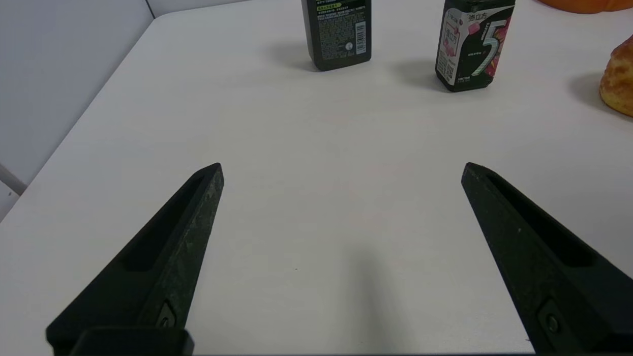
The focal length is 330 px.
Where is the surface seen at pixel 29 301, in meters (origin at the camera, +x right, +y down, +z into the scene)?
(-0.174, 0.075, 0.196)

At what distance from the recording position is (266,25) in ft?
1.538

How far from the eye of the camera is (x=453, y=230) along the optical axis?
0.646ft

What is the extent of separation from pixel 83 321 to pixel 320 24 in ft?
1.021

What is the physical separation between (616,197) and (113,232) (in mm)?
329

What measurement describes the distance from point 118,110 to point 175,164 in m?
0.136

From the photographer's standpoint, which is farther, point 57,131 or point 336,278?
point 57,131

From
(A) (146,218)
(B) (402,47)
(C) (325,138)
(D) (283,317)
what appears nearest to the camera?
(D) (283,317)

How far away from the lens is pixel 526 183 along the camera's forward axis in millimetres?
215

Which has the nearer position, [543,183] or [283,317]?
[283,317]

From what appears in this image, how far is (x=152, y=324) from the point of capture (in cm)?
6.7

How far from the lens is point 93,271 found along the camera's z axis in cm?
20.6

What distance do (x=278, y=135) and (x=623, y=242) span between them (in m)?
0.238

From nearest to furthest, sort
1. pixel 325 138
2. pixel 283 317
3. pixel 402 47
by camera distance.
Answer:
pixel 283 317 < pixel 325 138 < pixel 402 47

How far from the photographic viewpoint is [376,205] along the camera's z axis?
21.7 centimetres

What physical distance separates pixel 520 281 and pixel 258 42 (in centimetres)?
41.9

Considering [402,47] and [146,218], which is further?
[402,47]

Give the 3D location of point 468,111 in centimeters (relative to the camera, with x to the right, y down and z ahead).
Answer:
(12.8, -5.6, 27.4)

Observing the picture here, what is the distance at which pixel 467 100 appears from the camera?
0.934 ft

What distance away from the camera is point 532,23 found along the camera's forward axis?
0.370 meters

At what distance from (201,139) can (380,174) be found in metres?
0.162

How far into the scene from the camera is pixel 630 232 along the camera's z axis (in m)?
0.182

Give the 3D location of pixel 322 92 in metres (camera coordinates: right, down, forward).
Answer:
(0.006, -0.084, 0.323)
